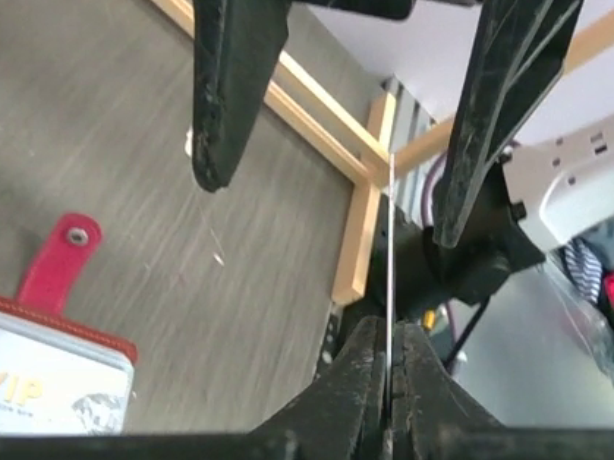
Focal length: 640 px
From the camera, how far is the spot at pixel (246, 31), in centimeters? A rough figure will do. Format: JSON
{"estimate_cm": 16}
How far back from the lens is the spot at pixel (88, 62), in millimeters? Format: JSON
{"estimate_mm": 422}
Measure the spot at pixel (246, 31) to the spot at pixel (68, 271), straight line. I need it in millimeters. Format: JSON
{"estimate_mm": 209}
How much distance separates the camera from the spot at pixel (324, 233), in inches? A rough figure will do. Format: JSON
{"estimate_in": 20}
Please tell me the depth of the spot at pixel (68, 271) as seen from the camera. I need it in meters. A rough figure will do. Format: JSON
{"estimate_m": 0.33}
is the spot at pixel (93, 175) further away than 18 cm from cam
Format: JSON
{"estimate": true}
